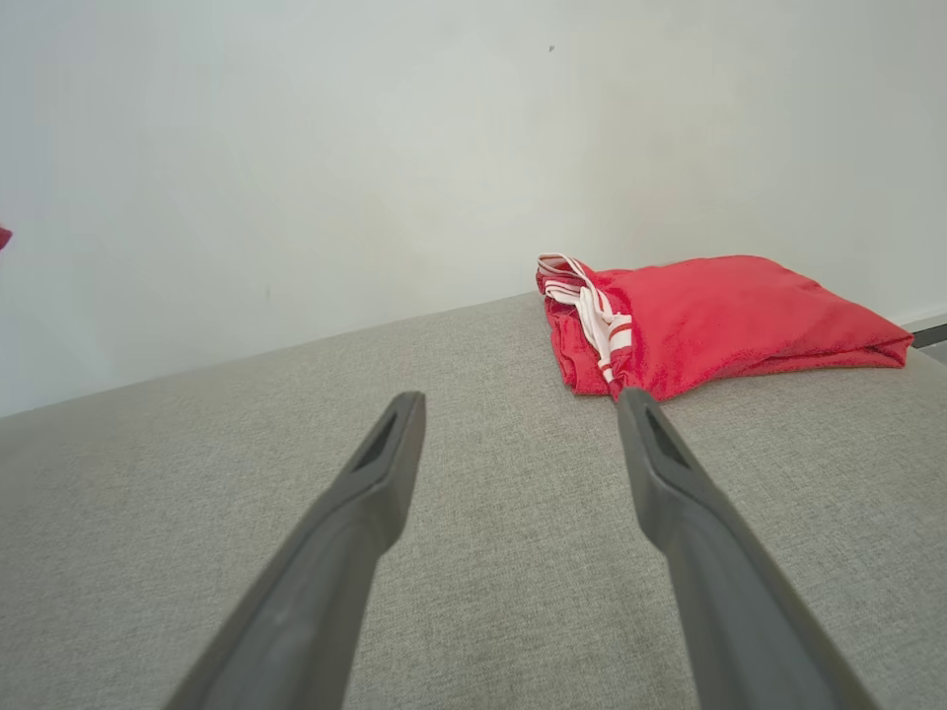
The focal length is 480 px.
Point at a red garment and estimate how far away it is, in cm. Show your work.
Pixel: (663, 328)
Edges: (551, 327), (900, 328)
Size in pixels = sqrt((900 - 551)^2 + (328 - 327)^2) = 349 px
Actual size: about 21.6 cm
Distance from the camera = focal length * actual size / size in pixels = 480 * 21.6 / 349 = 29.7 cm
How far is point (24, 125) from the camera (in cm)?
44.1
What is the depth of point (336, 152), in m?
0.51
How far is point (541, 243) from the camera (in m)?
0.60
